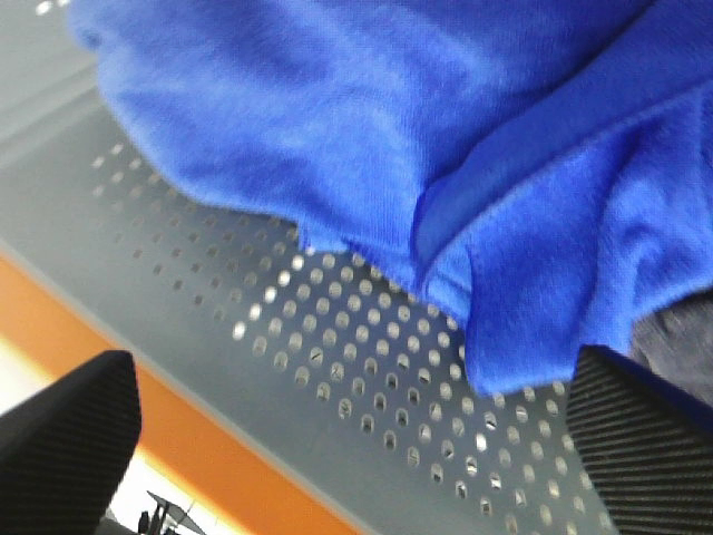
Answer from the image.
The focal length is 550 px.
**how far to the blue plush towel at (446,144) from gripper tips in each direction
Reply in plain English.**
Looks like 3.4 centimetres to the right, 3.6 centimetres up and 9.2 centimetres forward.

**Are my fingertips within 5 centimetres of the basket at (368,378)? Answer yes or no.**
no

